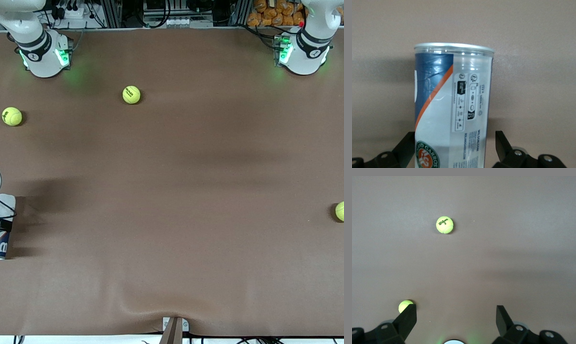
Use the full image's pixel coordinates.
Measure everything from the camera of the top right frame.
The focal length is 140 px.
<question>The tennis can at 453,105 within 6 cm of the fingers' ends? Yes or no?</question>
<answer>No</answer>
